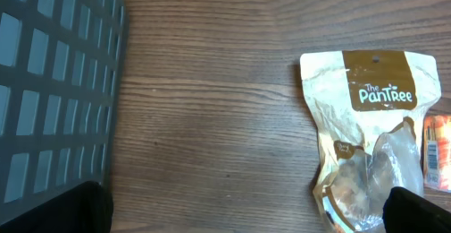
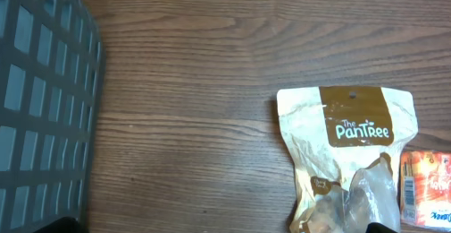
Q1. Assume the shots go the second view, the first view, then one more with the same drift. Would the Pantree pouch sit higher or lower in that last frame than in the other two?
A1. higher

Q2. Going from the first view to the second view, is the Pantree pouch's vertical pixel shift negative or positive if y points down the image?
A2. positive

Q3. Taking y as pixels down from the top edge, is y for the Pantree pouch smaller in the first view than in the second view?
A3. yes

